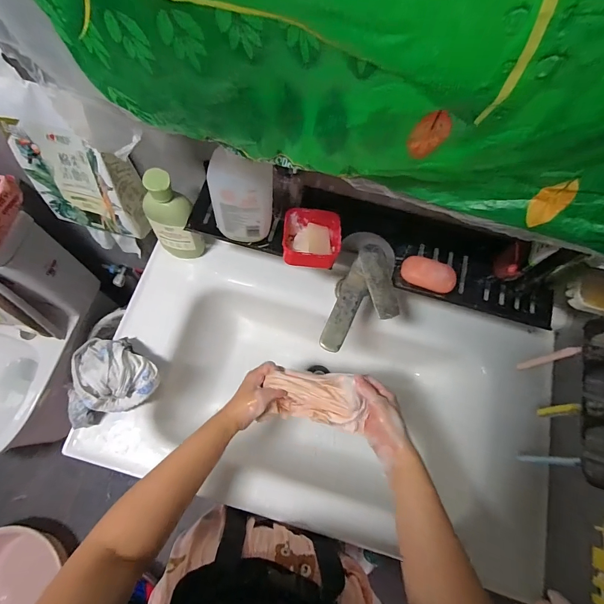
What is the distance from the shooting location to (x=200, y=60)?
8.05 inches

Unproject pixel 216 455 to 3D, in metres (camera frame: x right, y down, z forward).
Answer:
(-0.121, 0.216, 0.453)

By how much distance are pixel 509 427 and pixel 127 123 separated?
2.484 feet

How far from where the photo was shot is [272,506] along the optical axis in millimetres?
545

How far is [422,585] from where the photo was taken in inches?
14.31

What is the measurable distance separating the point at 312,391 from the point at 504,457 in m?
0.406

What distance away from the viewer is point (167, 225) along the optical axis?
0.592 m

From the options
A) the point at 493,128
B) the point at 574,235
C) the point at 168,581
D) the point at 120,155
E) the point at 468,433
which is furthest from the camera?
the point at 468,433

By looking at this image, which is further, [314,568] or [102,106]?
[314,568]

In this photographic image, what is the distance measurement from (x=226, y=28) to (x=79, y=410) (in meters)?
0.568

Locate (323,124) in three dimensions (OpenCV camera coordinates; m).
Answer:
(0.013, -0.122, 0.248)

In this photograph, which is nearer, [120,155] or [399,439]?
[120,155]

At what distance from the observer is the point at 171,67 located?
211 millimetres

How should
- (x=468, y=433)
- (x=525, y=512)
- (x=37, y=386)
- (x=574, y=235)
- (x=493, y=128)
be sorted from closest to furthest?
(x=493, y=128) → (x=574, y=235) → (x=525, y=512) → (x=468, y=433) → (x=37, y=386)

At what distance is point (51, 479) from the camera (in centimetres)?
126.7

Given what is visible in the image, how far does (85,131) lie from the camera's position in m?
0.331

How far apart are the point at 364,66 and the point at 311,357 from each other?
0.678 metres

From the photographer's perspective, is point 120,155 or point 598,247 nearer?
point 598,247

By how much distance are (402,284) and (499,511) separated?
436 millimetres

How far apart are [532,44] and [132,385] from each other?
1.934 feet

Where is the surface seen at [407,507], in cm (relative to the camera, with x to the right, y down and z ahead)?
(12.7, 25.4, 41.5)

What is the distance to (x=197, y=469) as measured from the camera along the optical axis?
421mm

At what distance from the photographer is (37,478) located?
4.074ft
